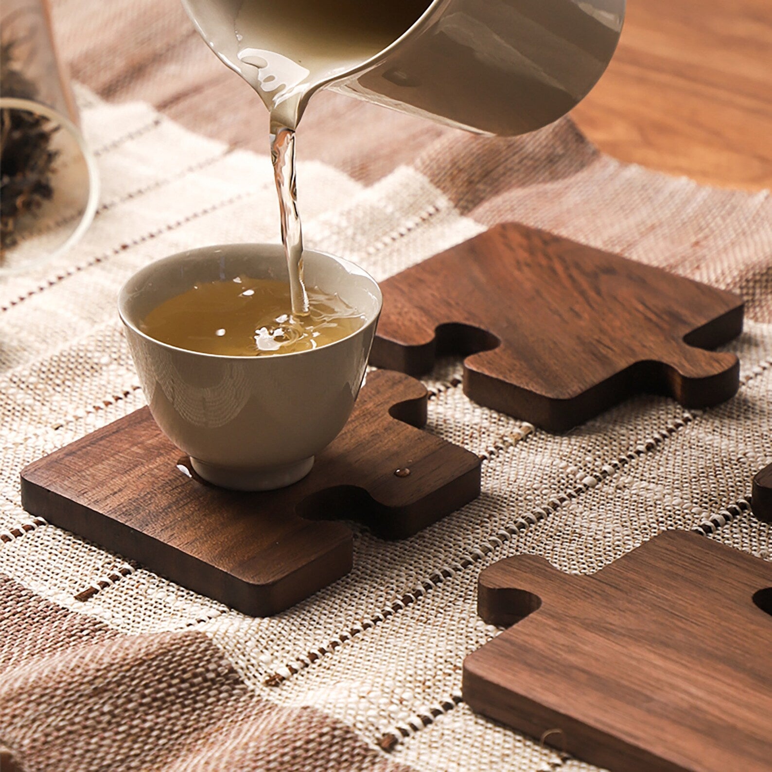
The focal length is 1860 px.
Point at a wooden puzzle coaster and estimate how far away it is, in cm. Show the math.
Pixel: (256, 526)
Endpoints: (34, 514), (479, 480)
Apparent span = sqrt((479 - 34)^2 + (514 - 480)^2) = 446 px
Actual span: about 11.6 cm
Depth = focal length * actual span / apparent span = 1860 * 11.6 / 446 = 48.4 cm
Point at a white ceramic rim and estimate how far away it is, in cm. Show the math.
Pixel: (250, 244)
Endpoints: (118, 304), (382, 299)
Apparent span = sqrt((382 - 118)^2 + (304 - 299)^2) = 264 px
Actual span: about 7.0 cm
Depth = focal length * actual span / apparent span = 1860 * 7.0 / 264 = 49.3 cm
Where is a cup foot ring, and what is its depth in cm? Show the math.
Pixel: (253, 476)
Endpoints: (198, 476), (309, 471)
Apparent span = sqrt((309 - 198)^2 + (476 - 471)^2) = 111 px
Actual span: about 2.9 cm
Depth = focal length * actual span / apparent span = 1860 * 2.9 / 111 = 48.6 cm
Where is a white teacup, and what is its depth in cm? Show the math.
Pixel: (250, 390)
Endpoints: (155, 262), (317, 452)
Apparent span = sqrt((317 - 155)^2 + (452 - 262)^2) = 250 px
Actual span: about 6.3 cm
Depth = focal length * actual span / apparent span = 1860 * 6.3 / 250 = 46.9 cm
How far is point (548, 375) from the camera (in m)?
0.54
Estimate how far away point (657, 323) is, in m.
0.57
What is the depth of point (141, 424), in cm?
51.6
